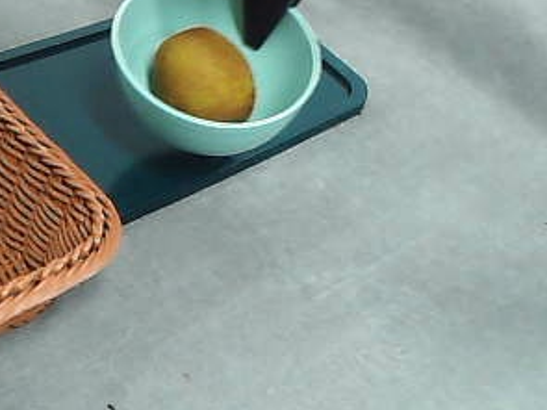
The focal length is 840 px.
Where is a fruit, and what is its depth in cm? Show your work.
Pixel: (203, 73)
Edges: (152, 74), (253, 74)
Size in the image = 253 - 152 = 101 px
True size ≈ 6.2 cm
Depth = focal length × true size / size in the image = 840 × 6.2 / 101 = 51.6 cm
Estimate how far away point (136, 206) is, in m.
0.51
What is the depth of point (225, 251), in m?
0.50
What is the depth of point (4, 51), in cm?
57.2
